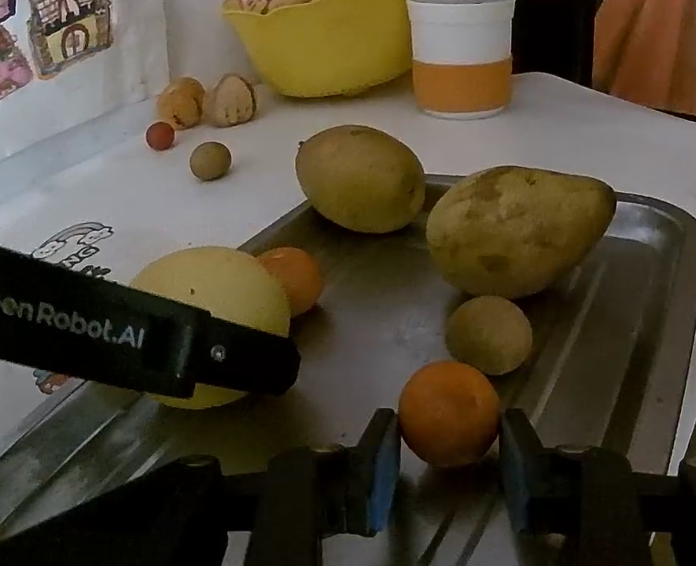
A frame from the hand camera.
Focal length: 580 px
Guess how far the point at x=502, y=392 is from the lens. (in mm) Roughly is fine.
Approx. 188 mm
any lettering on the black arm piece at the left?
Yes, there's light lettering on it, and the visible part reads "enRobot.AI".
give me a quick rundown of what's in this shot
A black gripper has its jaws around a small orange fruit over a metal tray holding several other round and oval fruit-like items, with a yellow bowl, a white cup with an orange band and a few small round things on the white surface behind.
Find the distance between the point at x=290, y=43 and the camera. (in mm) Roughly is fine.
Approx. 447 mm
Distance of the point at x=614, y=89 relative to the point at x=99, y=34 (mm)? Roughly is fine.
Approx. 628 mm
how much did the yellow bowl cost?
Can't tell the bowl's price from a photo.
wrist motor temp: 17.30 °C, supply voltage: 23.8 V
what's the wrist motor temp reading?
The wrist motor temp reads 17.30 °C.
Find the distance between the orange at x=449, y=412 and the camera. (in mm) Roughly is fine.
Approx. 136 mm
